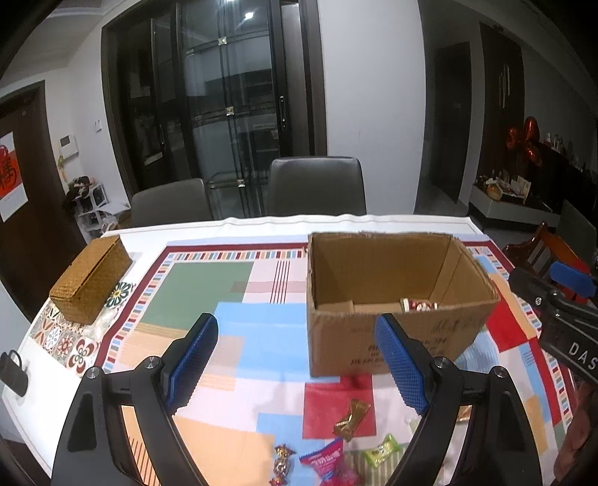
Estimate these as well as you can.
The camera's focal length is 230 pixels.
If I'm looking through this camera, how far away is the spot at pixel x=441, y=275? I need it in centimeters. around 33.7 cm
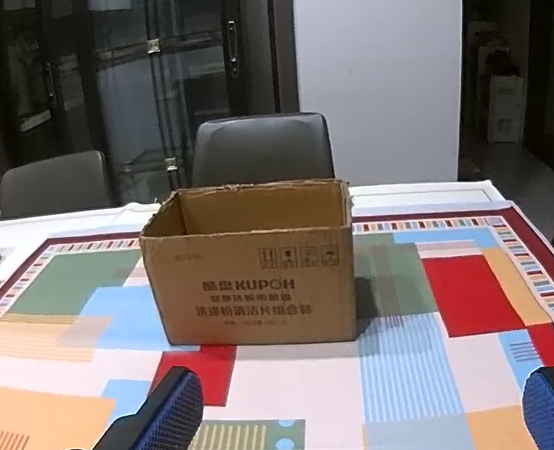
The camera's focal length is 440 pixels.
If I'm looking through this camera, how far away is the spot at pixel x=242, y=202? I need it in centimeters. around 59.0 cm
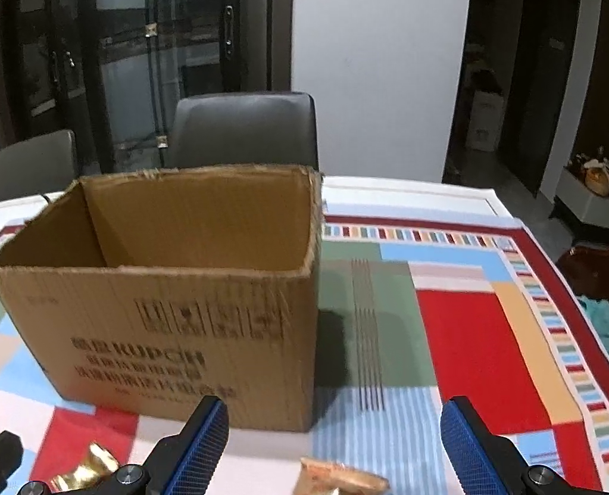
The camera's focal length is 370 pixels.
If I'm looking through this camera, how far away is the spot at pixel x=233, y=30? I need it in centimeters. around 120.2 cm
